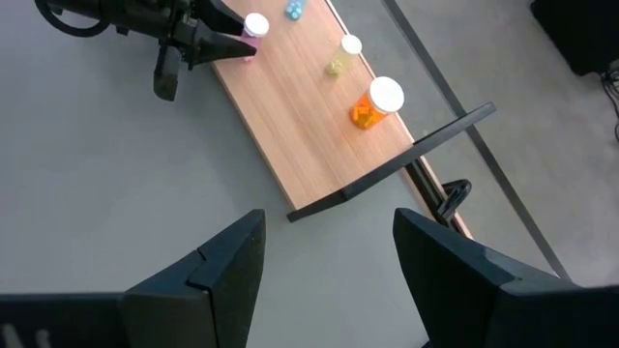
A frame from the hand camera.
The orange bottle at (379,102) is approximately 0.040 metres in width.
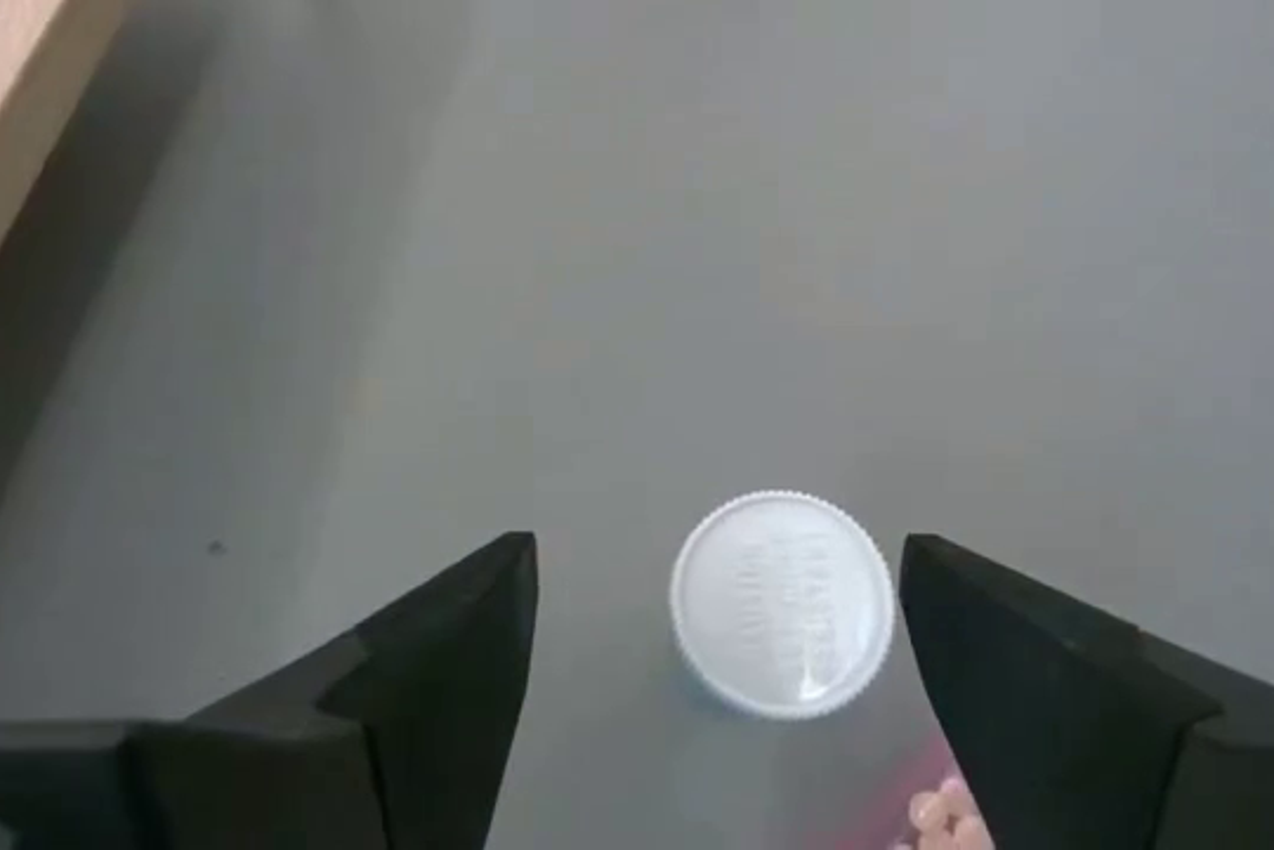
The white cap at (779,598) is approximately 0.027 metres in width.
